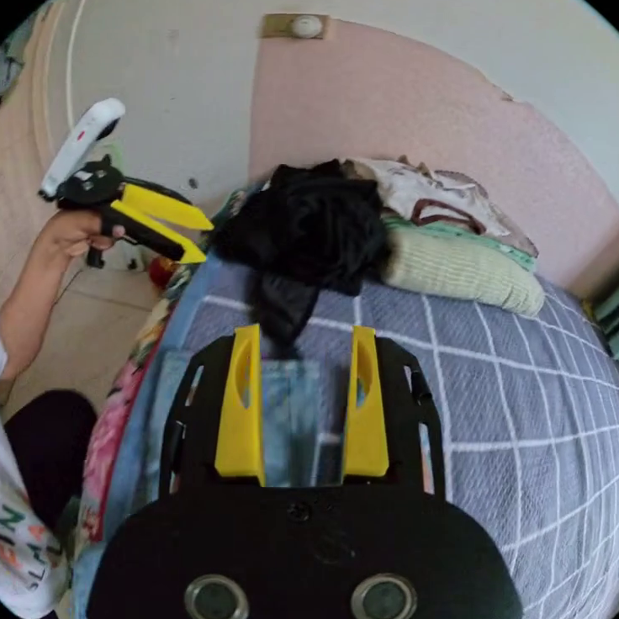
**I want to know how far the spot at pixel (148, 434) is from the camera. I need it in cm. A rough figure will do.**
23

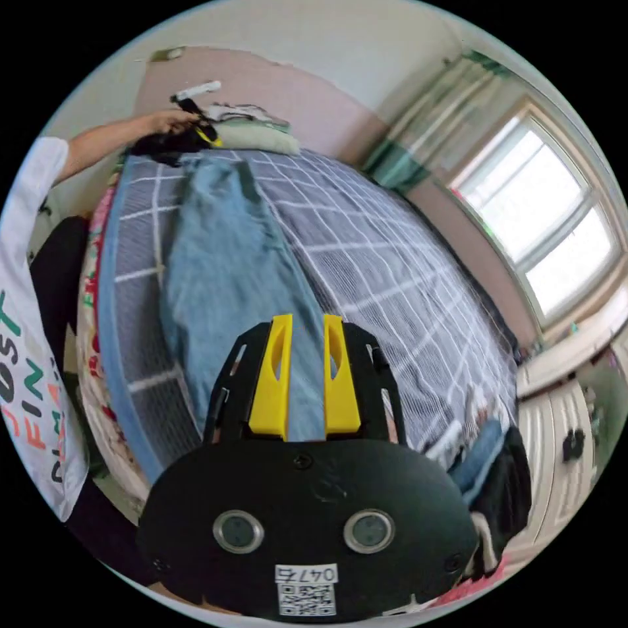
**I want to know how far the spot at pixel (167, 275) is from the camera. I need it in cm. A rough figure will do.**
24

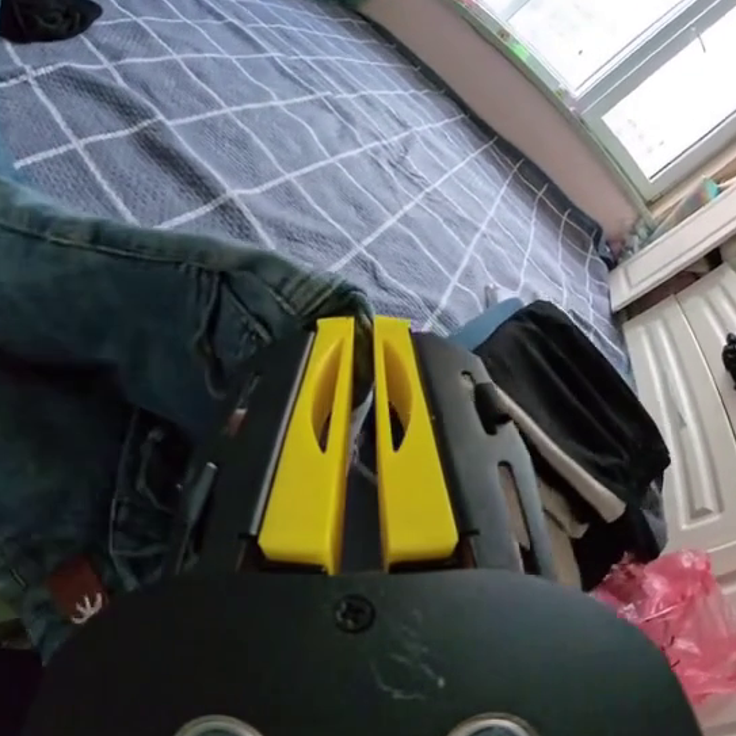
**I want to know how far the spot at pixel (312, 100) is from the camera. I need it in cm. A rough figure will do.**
77

